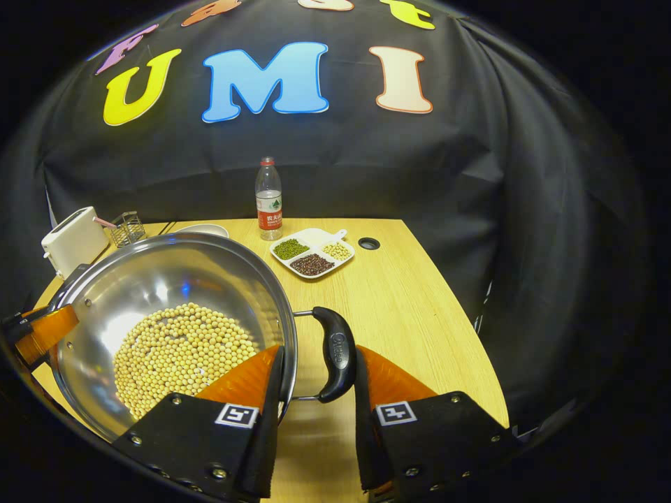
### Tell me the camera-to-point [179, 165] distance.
495mm.

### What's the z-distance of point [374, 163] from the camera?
568mm.

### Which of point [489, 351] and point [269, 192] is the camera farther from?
Point [489, 351].

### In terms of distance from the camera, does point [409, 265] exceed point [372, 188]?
No.

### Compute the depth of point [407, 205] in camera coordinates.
643mm.

